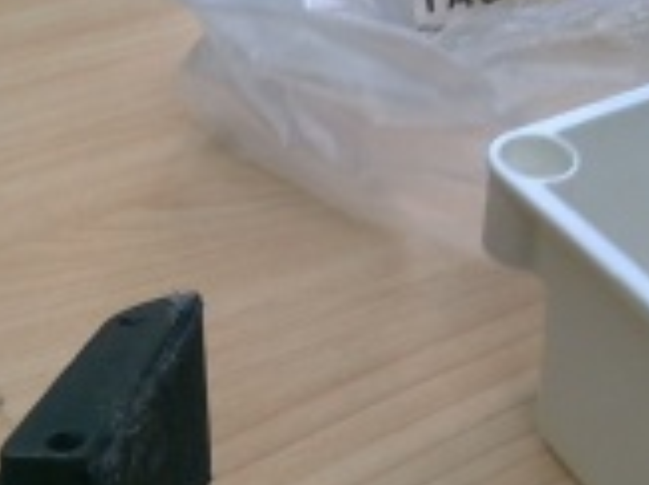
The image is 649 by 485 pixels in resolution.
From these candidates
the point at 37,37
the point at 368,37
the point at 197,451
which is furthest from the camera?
the point at 37,37

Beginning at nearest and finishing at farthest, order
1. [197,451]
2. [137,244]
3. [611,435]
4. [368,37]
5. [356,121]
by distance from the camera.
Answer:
[197,451]
[611,435]
[368,37]
[356,121]
[137,244]

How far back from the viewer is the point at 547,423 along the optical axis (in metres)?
0.21

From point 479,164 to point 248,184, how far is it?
10.1 cm

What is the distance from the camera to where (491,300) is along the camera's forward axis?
0.26 metres

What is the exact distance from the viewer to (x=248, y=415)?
0.752 ft

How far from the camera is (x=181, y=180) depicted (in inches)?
12.17

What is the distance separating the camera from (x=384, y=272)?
0.887ft

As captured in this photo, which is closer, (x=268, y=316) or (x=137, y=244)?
(x=268, y=316)

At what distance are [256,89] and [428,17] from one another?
11.0 centimetres

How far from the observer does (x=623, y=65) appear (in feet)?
0.66

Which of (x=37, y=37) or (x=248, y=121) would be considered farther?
(x=37, y=37)

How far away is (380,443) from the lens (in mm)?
221

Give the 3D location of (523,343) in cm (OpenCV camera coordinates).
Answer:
(5.7, 2.9, 24.5)

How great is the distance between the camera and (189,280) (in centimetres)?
27.0

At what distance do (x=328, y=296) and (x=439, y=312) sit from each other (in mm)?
34

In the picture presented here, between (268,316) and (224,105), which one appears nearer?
(268,316)

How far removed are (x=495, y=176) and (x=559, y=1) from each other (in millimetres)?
64

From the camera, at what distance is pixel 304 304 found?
0.856ft

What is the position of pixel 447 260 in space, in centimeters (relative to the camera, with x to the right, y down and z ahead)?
(3.9, 0.6, 27.3)

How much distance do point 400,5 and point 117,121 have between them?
0.408ft

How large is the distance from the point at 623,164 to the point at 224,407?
0.392 feet

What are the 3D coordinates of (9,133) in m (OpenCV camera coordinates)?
(-0.119, -0.041, 0.335)
